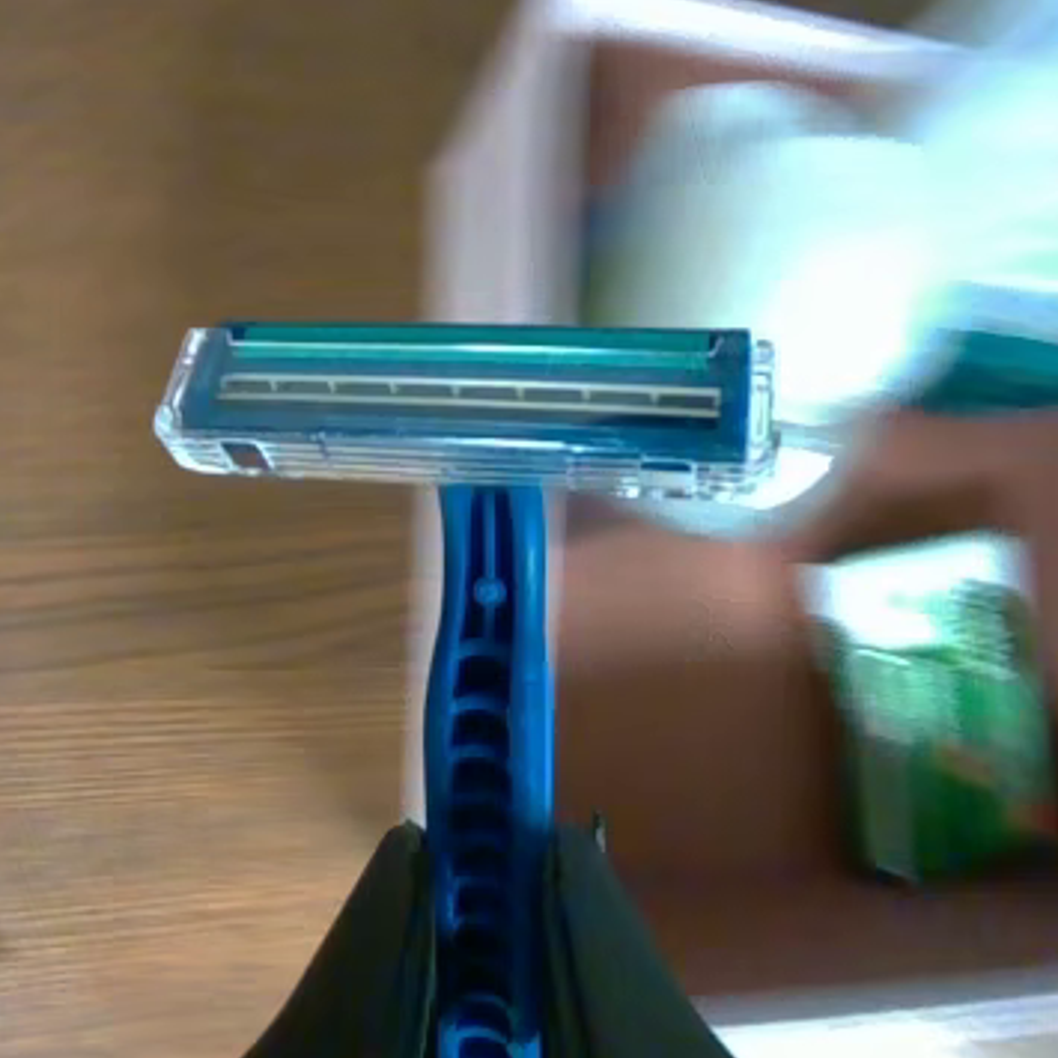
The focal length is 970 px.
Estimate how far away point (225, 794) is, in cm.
24.2
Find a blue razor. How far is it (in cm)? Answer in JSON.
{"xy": [490, 412], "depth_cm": 8.1}
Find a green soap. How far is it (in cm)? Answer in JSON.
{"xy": [922, 606], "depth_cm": 26.4}
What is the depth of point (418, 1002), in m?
0.07
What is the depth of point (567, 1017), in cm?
6.2
